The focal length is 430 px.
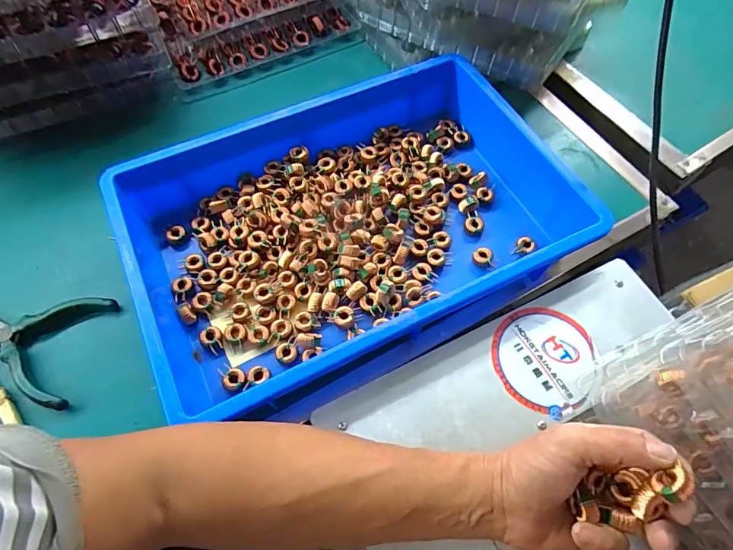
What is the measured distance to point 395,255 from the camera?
18.28 inches

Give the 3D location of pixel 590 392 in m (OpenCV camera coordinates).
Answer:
(0.195, 0.102, 0.376)

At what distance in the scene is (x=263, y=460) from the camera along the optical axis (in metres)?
0.300

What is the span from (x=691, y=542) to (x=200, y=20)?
2.538ft

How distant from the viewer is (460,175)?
516 mm

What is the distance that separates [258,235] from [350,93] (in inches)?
7.74

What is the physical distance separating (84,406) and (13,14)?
1.285ft

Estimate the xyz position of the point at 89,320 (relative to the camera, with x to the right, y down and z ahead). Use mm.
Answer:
(-285, 47, 445)

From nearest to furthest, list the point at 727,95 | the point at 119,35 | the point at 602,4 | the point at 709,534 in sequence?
the point at 709,534
the point at 119,35
the point at 602,4
the point at 727,95

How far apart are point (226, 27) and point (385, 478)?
599 millimetres

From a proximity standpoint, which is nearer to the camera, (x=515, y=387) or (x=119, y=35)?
(x=515, y=387)

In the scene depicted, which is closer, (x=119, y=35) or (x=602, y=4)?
(x=119, y=35)

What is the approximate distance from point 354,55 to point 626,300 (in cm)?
50.6

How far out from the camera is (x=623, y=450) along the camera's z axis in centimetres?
26.8

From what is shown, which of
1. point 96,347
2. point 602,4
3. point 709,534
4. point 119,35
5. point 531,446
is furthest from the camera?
point 602,4

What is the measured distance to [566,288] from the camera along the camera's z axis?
426 mm

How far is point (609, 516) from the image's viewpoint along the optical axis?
0.286 meters

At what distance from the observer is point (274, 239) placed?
1.529 feet

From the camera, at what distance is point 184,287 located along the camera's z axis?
44.9 cm

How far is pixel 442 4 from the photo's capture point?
1.755ft

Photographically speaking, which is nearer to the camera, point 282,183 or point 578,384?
point 578,384

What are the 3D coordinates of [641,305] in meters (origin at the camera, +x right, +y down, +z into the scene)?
(0.264, 0.029, 0.415)

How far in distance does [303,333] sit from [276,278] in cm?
6.8
